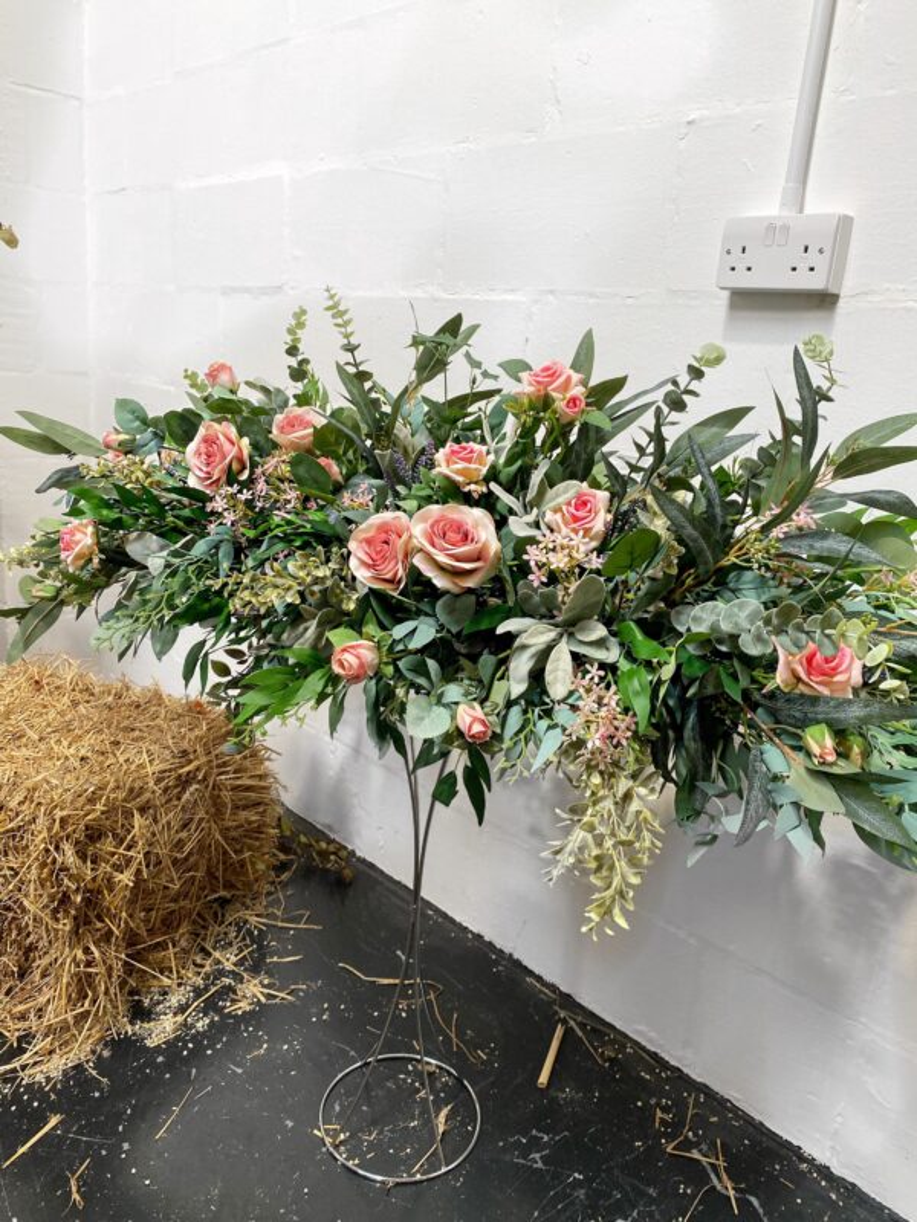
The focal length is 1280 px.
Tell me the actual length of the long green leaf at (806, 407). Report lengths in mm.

Approximately 106 mm.

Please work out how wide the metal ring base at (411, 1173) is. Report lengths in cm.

Close to 20 cm.

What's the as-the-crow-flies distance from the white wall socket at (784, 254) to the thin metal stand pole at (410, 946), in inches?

They're about 37 in apart.

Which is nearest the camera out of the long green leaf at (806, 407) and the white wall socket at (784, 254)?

The long green leaf, by the look of it.

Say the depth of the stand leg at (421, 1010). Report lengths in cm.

Close to 174 cm.

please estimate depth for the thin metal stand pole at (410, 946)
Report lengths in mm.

The depth is 1597 mm.

